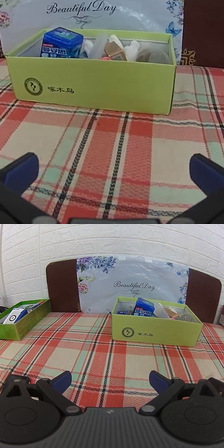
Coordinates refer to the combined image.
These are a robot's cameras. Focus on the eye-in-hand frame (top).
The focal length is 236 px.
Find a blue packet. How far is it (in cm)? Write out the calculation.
Location: (62, 44)
Edge pixels: (42, 41), (82, 43)
Size in the image = sqrt((82 - 42)^2 + (43 - 41)^2) = 40 px
Physical size: about 6.5 cm
Depth = focal length * physical size / size in the image = 236 * 6.5 / 40 = 38.4 cm
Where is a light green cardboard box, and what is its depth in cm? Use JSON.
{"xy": [92, 90], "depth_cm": 36.2}
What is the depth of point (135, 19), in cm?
51.3
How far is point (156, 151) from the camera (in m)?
0.296
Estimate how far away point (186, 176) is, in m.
0.258
